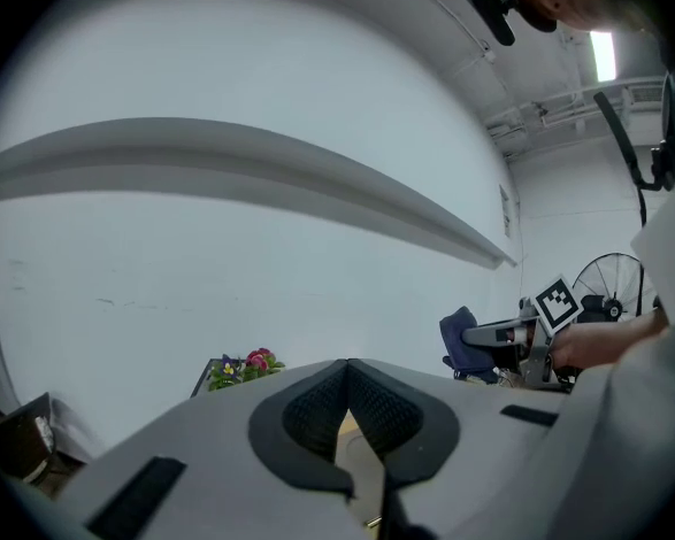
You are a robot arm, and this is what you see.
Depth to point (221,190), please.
18 in
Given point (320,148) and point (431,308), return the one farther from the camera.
Point (431,308)
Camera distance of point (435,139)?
28 in
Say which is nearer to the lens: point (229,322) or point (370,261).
Point (229,322)
